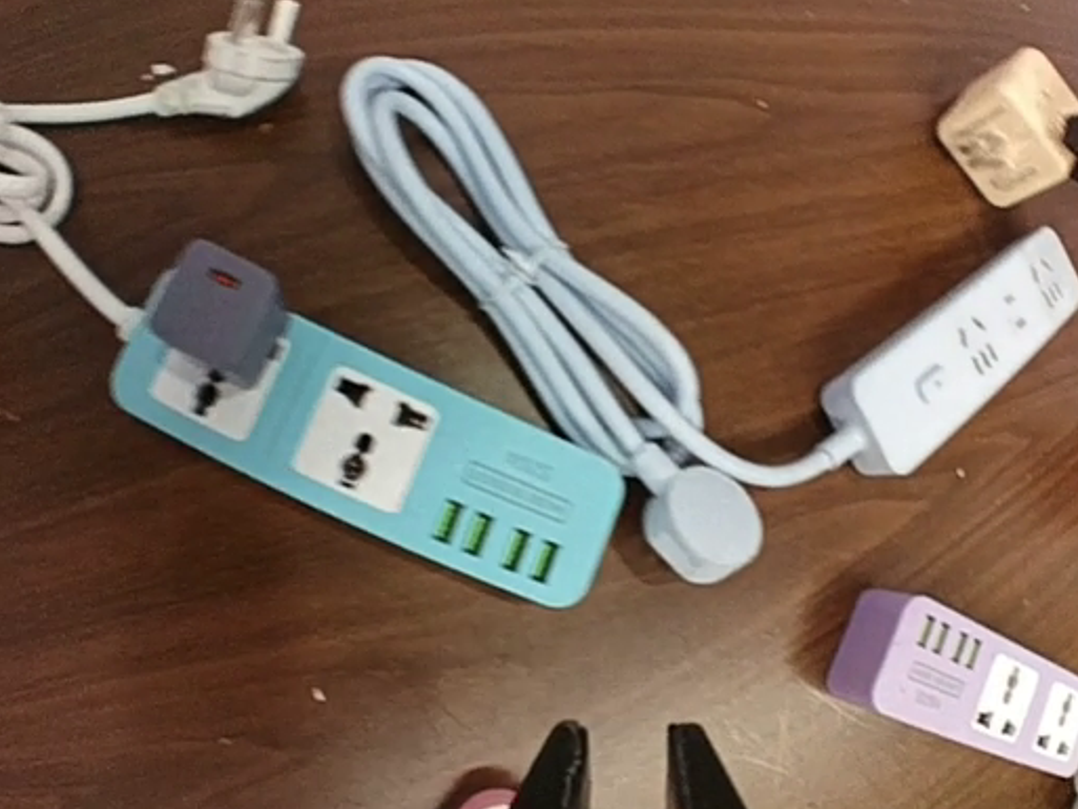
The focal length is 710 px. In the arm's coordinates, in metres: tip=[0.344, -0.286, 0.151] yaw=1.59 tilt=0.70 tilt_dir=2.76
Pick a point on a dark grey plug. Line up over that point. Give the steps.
Dark grey plug: at (217, 312)
Where the gripper would land: (493, 626)
Error right in the image: about -0.082 m
Error up in the image: about 0.083 m
Image right, in the arm's axes = (cos(yaw), sin(yaw)) = (cos(1.59), sin(1.59)) = (-0.019, 1.000)
Image up, in the arm's axes = (-sin(yaw), cos(yaw)) = (-1.000, -0.019)
Move = error right * image right + error up * image up = -0.082 * (-0.019, 1.000) + 0.083 * (-1.000, -0.019) = (-0.081, -0.084) m
Target = tip + move = (0.344, -0.286) + (-0.081, -0.084) = (0.263, -0.370) m
Length of the move = sqrt((-0.081)^2 + (-0.084)^2) = 0.117 m
Lined up before the move (within 0.02 m)? 0.117 >= 0.02, so no
